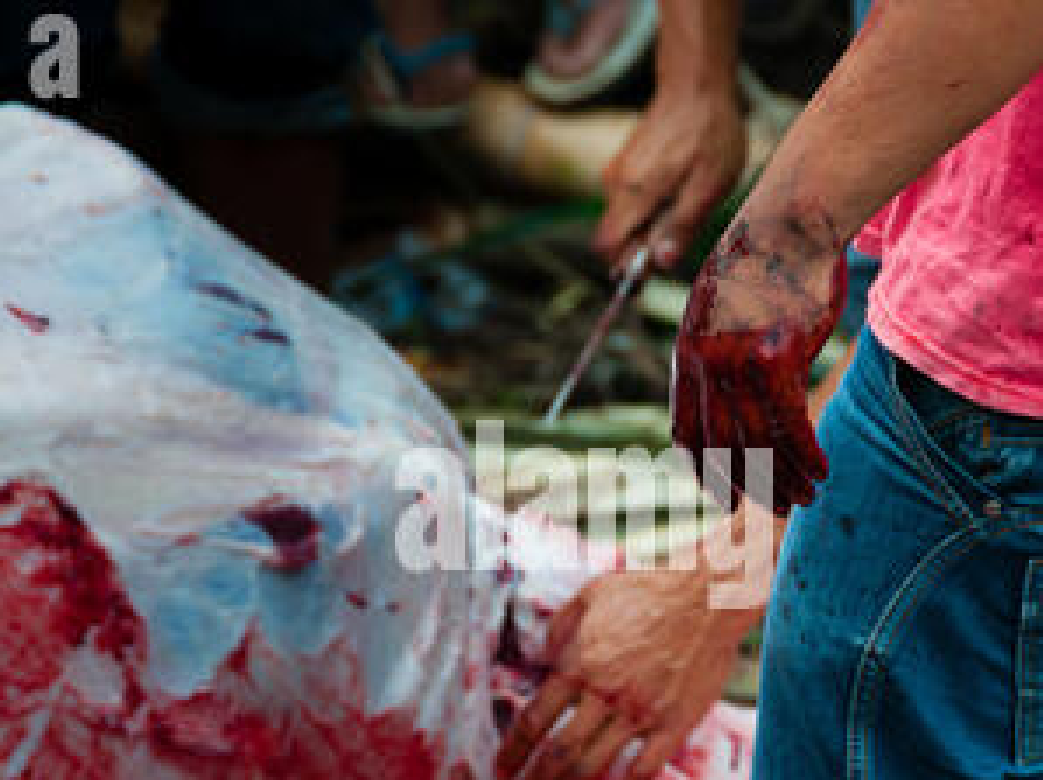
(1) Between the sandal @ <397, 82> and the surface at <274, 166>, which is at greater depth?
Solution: the sandal @ <397, 82>
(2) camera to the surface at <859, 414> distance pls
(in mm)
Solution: approx. 959 millimeters
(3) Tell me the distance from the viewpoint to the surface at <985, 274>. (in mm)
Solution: approx. 910 millimeters
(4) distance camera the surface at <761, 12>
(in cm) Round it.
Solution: approx. 225 centimeters
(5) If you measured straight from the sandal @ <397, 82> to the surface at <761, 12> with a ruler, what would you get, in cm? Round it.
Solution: approx. 32 centimeters
